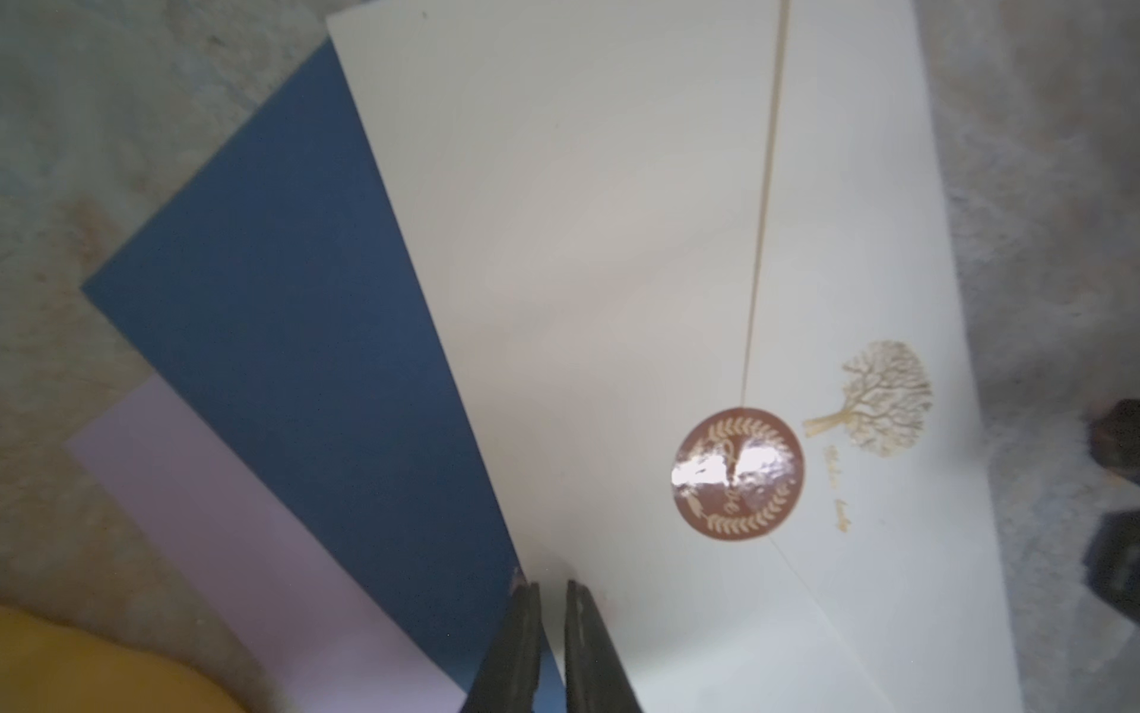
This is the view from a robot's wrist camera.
Query: Suppose a fan blew on the navy envelope at (259, 290) from the side that faces the centre of the picture. Which way would it get pushed, left or right?
(A) right
(B) left
Result: (B) left
Query: From the camera's view, to catch the navy envelope at (259, 290) before it topples sideways into the round brown seal at (738, 466), put the support on its right or left side?
(A) right
(B) left
Result: (A) right
Query: Suppose the planner flips the frame vertically. Which side, left or right, holds the gold tree at (888, 394)?
(A) left
(B) right
Result: (B) right
